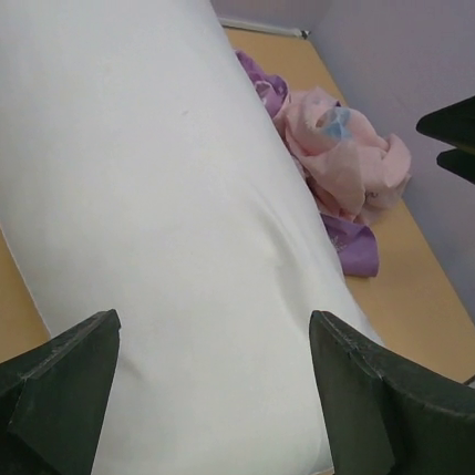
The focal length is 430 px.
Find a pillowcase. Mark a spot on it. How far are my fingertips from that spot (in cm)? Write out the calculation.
Where the fingertips would meet: pixel (214, 319), depth ≈ 14.9 cm
Pillowcase: pixel (153, 199), depth ≈ 30.3 cm
Ahead = object depth − fingertip depth = 30.3 − 14.9 = 15.4 cm
Right of the fingertips ≈ -4.9 cm
Down from the fingertips ≈ -6.7 cm
Total distance = √(ahead² + right² + down²) = √(15.4² + (-4.9)² + (-6.7)²) = 17.5 cm
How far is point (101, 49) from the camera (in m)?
0.338
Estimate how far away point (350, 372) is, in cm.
10.5
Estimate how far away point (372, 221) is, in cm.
71.0
